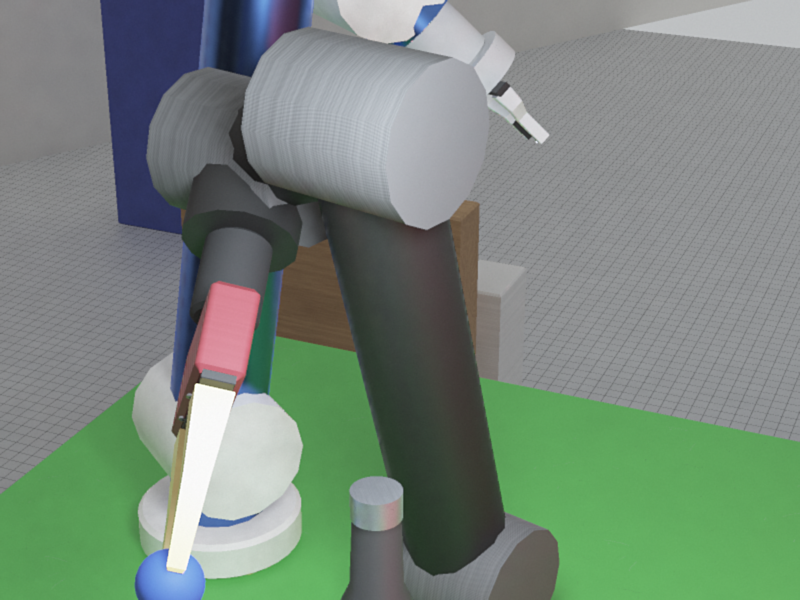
The spot at (225, 454) closer than 2.7 feet to the lens?
A) No B) Yes
A
Estimate depth: the ball @ (168, 582).
A) 6.0 feet B) 12.9 feet C) 2.8 feet D) 1.3 feet
C
Tell me the distance from the camera to the spot at (448, 146).
A) 4.7 feet B) 1.1 feet C) 2.9 feet D) 1.7 feet
C
